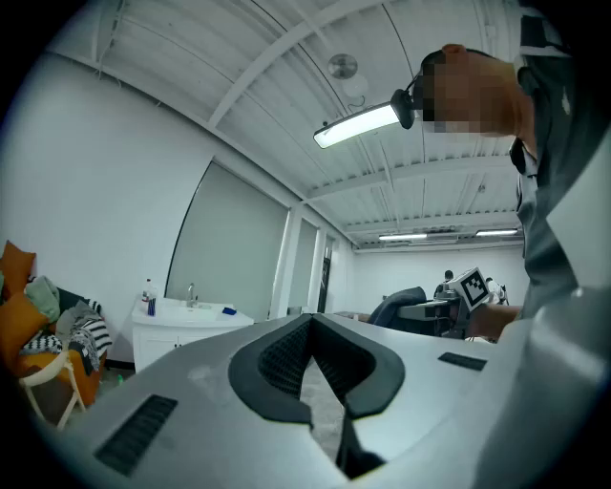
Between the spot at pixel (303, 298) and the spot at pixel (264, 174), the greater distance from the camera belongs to the spot at pixel (303, 298).
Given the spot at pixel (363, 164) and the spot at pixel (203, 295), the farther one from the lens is the spot at pixel (363, 164).
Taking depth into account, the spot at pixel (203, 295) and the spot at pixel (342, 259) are 3.46 m apart.
